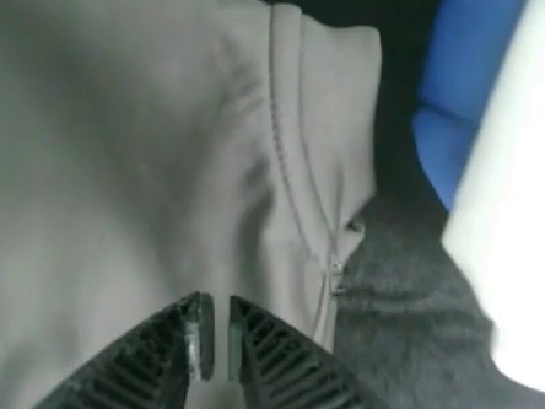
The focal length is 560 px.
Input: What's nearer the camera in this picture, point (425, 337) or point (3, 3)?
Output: point (3, 3)
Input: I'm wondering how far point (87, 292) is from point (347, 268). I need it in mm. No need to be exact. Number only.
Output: 77
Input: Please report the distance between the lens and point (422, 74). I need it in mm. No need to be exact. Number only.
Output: 161
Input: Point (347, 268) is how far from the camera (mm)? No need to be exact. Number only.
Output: 171
